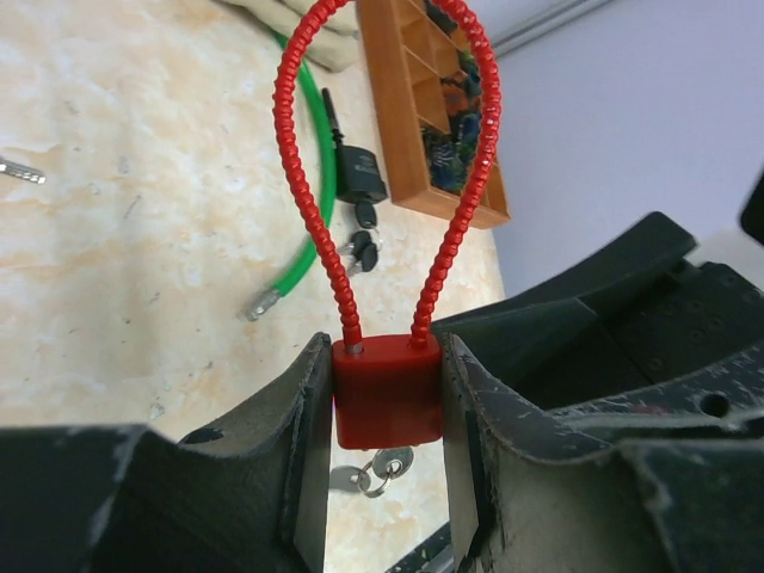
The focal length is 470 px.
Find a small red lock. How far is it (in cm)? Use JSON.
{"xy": [386, 384], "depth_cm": 13.5}
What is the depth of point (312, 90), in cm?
42.9
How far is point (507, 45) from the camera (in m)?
0.823
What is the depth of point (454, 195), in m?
0.552
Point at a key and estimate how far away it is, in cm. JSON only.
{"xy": [364, 263], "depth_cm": 44.3}
